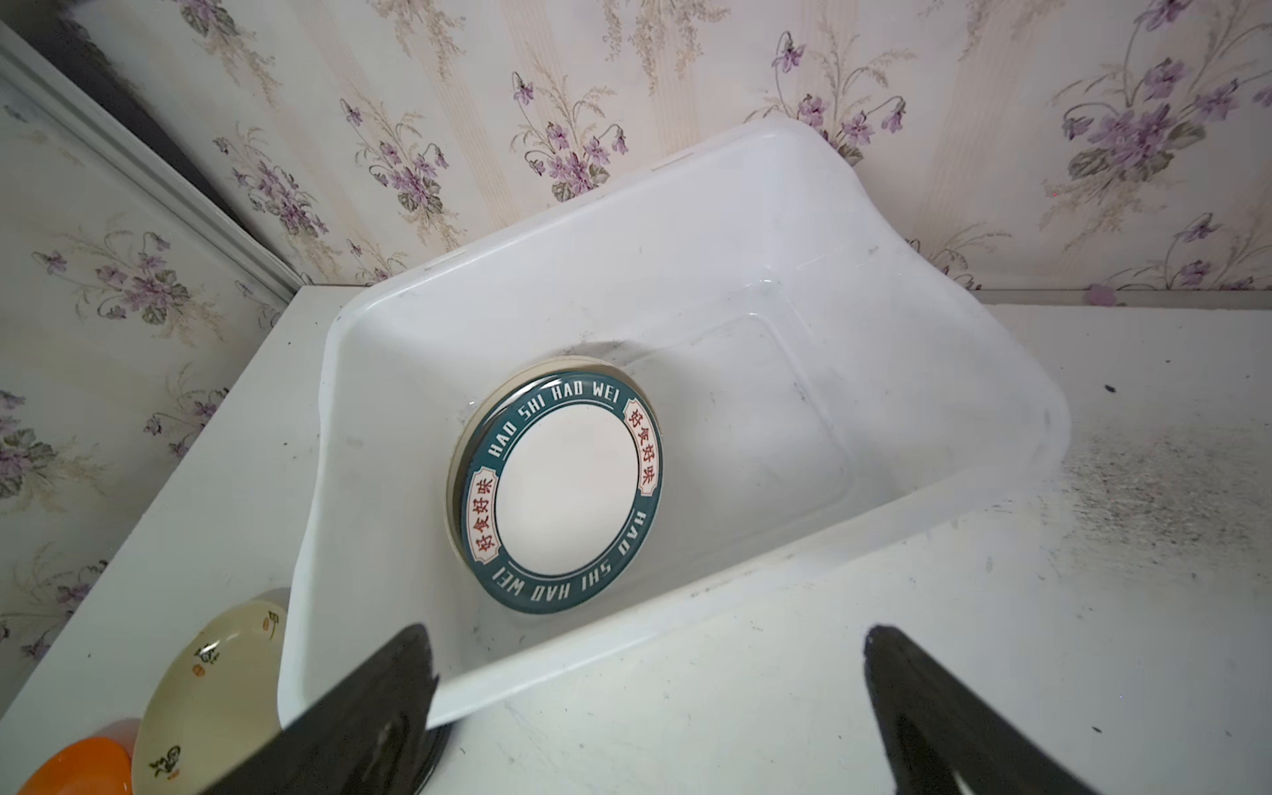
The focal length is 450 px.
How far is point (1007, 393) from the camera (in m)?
0.23
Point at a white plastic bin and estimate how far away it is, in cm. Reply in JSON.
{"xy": [854, 407], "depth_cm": 38.1}
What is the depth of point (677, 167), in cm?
37.1
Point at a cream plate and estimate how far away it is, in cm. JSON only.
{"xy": [209, 719], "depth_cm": 38.6}
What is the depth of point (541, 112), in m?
0.42
